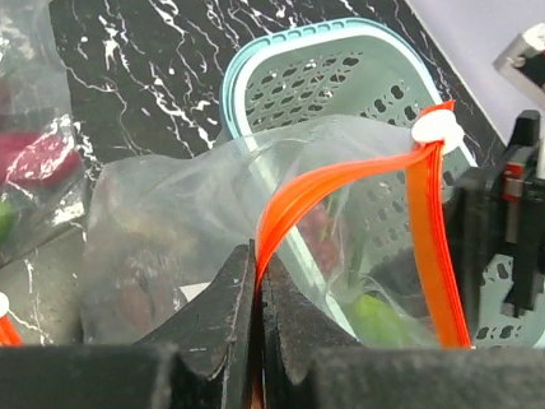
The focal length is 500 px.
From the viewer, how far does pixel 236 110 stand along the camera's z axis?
32.1 cm

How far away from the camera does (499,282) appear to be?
1.363ft

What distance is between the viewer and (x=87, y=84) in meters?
0.47

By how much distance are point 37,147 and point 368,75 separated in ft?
0.92

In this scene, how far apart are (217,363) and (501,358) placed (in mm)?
41

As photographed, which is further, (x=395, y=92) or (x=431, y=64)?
(x=431, y=64)

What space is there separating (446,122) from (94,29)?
0.43 m

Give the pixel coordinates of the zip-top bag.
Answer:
[171,223]

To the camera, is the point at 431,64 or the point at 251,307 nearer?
the point at 251,307

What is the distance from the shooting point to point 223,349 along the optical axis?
7.6 cm

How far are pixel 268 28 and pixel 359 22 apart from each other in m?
0.22

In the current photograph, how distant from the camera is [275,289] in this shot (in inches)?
4.21

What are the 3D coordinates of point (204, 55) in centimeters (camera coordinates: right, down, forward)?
(-7.4, -16.3, 54.1)

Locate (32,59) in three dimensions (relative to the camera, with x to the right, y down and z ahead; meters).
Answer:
(-0.181, -0.109, 0.369)

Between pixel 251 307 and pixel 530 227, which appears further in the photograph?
pixel 530 227

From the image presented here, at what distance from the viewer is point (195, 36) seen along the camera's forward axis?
21.46 inches

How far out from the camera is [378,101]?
0.45 meters

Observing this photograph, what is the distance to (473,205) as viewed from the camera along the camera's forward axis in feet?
0.81
